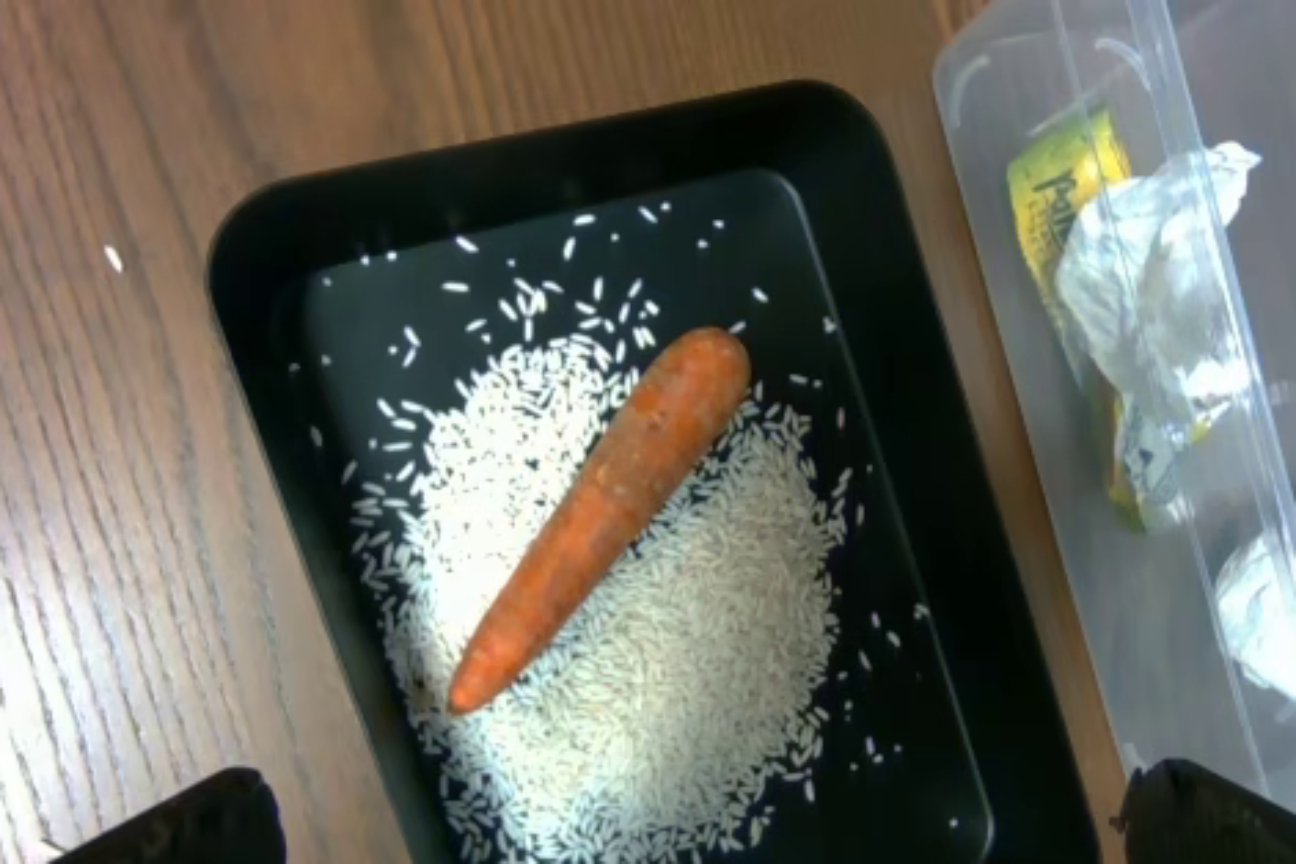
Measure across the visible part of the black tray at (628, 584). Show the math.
Actual size ~ 19.2 cm
Edge pixels: (345, 670), (982, 478)
Apparent size = sqrt((982 - 345)**2 + (670 - 478)**2) = 665 px
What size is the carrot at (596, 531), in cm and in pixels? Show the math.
Actual size ~ 12.4 cm
Edge pixels: (480, 706), (729, 333)
Apparent size = sqrt((729 - 480)**2 + (706 - 333)**2) = 448 px
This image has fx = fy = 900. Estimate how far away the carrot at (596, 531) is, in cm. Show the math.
Distance = focal length * actual size / apparent size = 900 * 12.4 / 448 = 24.9 cm
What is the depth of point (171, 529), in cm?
23.3
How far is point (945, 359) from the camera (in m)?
0.268
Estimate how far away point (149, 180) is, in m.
0.234
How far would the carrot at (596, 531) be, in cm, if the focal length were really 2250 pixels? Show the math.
Distance = focal length * actual size / apparent size = 2250 * 12.4 / 448 = 62.3 cm
